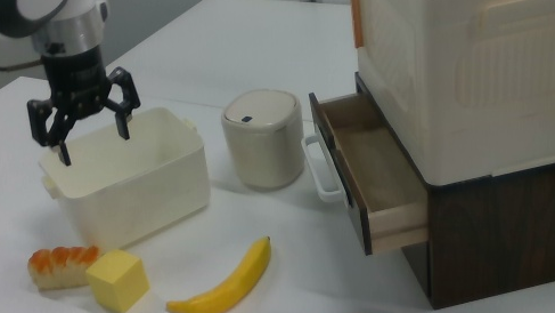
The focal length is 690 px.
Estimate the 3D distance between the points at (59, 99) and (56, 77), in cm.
3.6
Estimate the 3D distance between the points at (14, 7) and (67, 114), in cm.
21.8
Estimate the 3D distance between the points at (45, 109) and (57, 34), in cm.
10.9
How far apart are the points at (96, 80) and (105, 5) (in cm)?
11.4
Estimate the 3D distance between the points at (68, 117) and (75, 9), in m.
0.155
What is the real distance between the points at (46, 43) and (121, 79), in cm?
13.1
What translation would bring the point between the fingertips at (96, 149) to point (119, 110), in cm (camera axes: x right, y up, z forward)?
3.7, 5.5, -1.6
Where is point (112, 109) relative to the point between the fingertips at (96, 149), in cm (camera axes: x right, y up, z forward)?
3.1, 5.5, -3.0
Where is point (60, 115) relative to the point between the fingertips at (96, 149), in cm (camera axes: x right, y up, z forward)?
-3.5, 4.5, -4.7
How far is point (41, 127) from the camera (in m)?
0.907
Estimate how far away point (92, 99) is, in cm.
93.9
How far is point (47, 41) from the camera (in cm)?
84.8
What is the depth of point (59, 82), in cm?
88.9
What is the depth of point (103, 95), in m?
0.950
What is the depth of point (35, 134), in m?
0.927
